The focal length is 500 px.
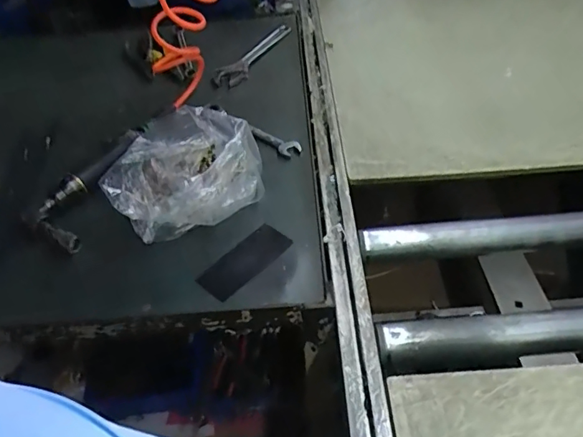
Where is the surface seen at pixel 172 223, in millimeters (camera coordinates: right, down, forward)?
(-152, 7, 633)

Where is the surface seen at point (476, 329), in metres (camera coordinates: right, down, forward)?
(0.205, 0.123, 0.551)

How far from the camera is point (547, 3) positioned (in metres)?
0.994

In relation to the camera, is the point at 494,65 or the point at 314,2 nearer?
the point at 494,65

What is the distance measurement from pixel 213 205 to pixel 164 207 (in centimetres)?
7.1

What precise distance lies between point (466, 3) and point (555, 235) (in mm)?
592

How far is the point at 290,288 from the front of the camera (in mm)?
577

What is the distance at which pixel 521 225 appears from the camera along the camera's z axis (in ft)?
2.141

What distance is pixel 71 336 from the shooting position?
56.8 cm

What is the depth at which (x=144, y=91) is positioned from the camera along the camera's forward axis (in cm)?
102.5

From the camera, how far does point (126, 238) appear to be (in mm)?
651

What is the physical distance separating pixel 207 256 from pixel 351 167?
0.251 metres

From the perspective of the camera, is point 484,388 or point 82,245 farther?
point 82,245

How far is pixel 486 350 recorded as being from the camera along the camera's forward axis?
0.549 metres

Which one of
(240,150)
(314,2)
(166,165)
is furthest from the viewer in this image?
(314,2)

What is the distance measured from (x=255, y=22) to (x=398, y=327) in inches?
27.75

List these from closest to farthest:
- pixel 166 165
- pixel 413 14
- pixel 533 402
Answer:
pixel 533 402, pixel 166 165, pixel 413 14

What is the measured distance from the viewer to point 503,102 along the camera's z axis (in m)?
0.820

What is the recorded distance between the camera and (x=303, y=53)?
969 millimetres

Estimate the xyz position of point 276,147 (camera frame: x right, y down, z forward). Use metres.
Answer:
(-0.022, -0.105, 0.739)

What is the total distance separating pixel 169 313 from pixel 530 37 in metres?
0.799

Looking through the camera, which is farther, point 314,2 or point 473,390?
point 314,2

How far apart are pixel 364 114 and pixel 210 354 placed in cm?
49.8
